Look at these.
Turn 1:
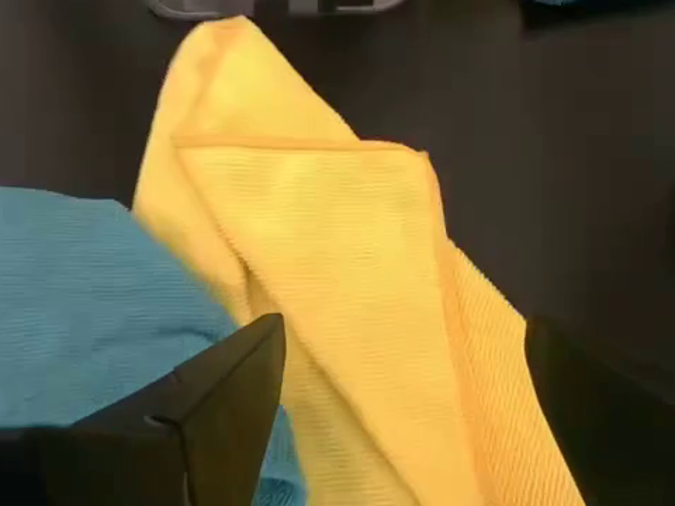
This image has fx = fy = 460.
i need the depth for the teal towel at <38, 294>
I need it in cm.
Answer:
About 17.1 cm
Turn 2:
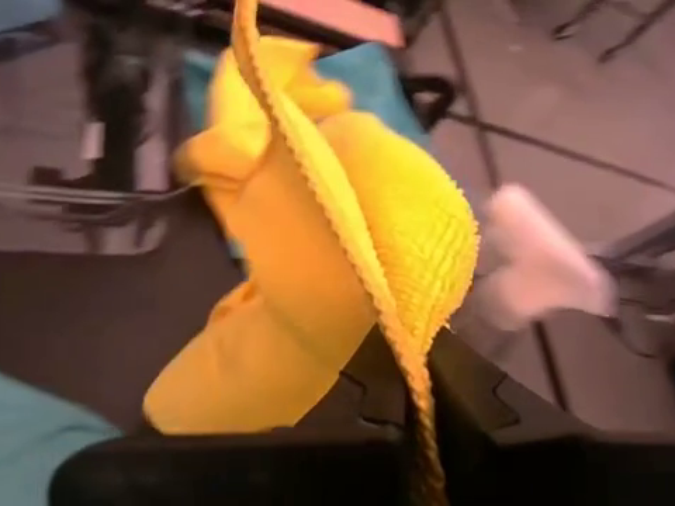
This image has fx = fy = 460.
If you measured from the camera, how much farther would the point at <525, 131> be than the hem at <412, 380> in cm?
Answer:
About 233.4 cm
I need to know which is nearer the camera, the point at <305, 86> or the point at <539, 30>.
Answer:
The point at <305, 86>
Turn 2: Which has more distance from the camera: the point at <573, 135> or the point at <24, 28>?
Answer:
The point at <573, 135>
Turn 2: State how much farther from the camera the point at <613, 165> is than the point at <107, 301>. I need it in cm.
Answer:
About 234.7 cm
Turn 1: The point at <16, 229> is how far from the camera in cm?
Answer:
About 17.4 cm
